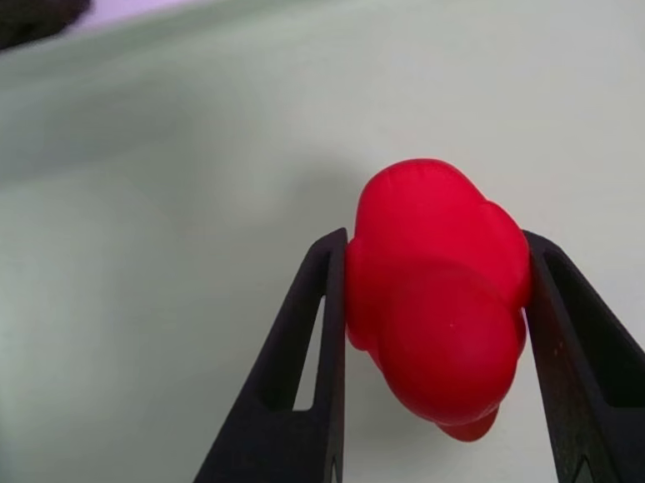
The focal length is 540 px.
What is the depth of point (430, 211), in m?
0.12
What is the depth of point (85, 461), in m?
0.18
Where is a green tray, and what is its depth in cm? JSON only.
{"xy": [107, 294], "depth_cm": 18.5}
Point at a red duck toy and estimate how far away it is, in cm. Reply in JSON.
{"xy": [436, 294], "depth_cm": 10.8}
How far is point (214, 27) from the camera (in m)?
0.19
